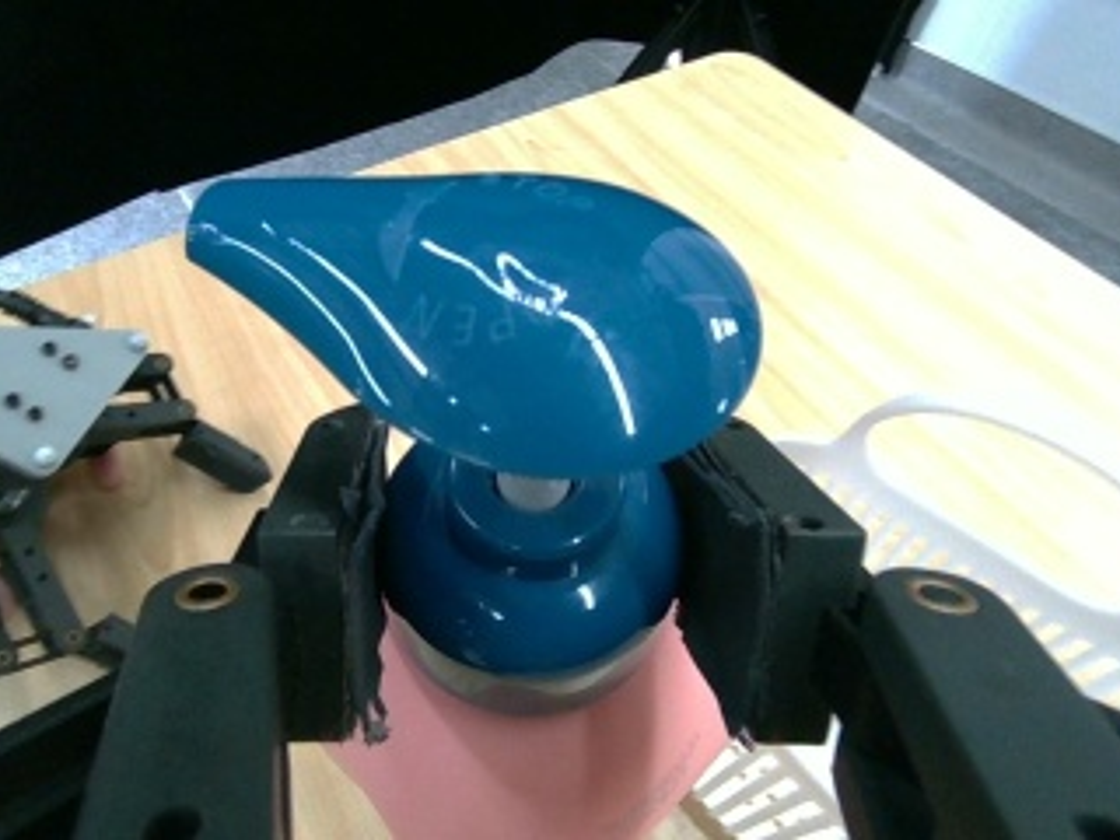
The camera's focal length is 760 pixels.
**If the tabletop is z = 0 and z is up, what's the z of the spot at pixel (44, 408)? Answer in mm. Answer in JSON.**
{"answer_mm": 121}

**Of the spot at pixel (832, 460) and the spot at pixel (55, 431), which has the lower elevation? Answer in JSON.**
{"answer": "spot at pixel (832, 460)"}

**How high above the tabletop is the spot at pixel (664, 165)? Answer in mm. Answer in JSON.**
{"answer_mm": 0}

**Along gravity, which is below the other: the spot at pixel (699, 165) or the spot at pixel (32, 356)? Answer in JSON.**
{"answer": "spot at pixel (699, 165)"}

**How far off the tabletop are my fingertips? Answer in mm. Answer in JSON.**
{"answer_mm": 202}

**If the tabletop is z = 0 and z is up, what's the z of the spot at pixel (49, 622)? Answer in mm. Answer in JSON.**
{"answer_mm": 50}

